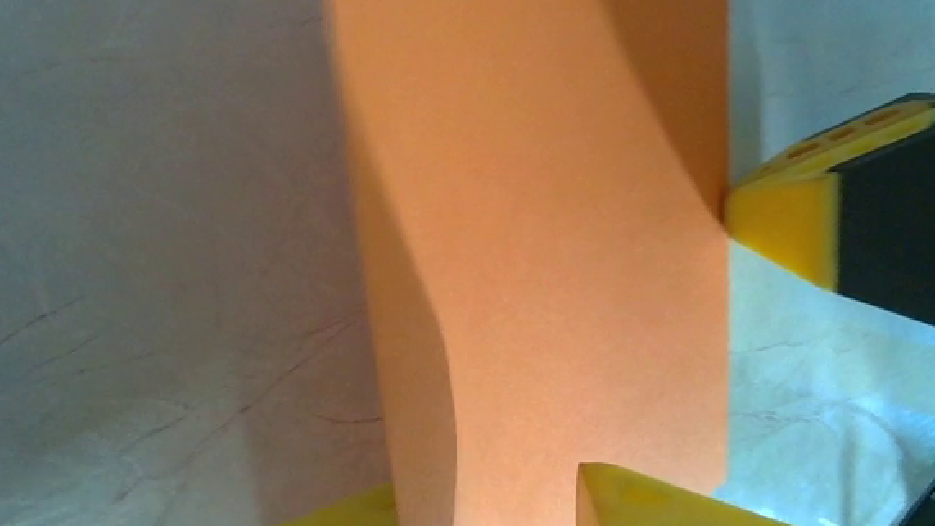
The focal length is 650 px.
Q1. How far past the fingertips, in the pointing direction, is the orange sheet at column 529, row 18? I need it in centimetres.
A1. 8.5

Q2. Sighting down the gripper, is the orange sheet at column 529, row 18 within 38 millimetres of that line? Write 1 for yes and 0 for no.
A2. 0

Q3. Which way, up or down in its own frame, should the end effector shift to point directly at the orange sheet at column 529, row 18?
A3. up

